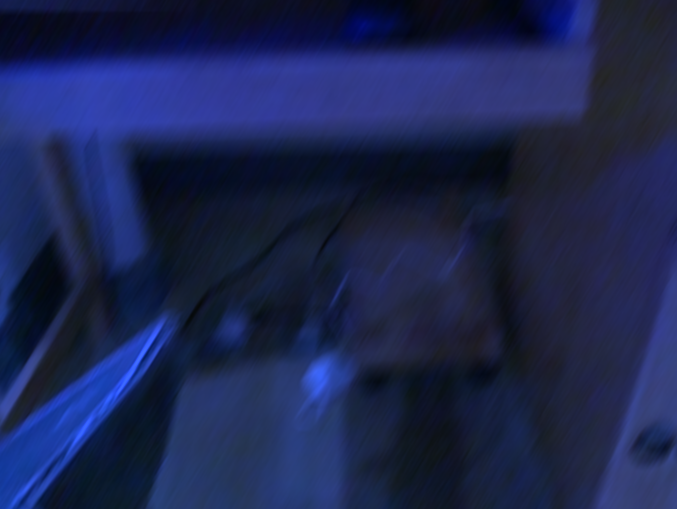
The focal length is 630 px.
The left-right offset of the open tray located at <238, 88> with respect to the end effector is 9.9 cm to the left.
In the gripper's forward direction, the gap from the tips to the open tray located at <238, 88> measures 30.6 cm.
